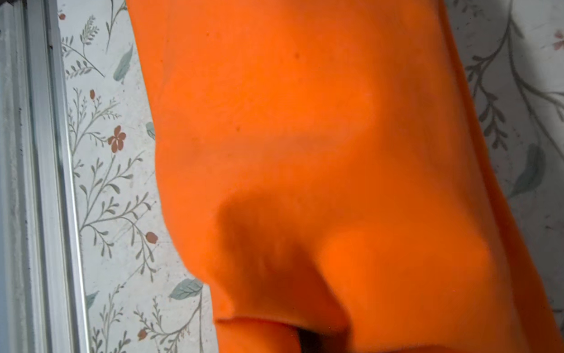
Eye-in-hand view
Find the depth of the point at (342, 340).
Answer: Estimated at 85 mm.
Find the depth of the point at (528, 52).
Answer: Estimated at 148 mm.
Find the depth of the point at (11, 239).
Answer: Estimated at 290 mm.
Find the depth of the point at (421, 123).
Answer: Estimated at 84 mm.
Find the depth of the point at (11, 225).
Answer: Estimated at 293 mm.
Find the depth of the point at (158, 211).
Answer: Estimated at 230 mm.
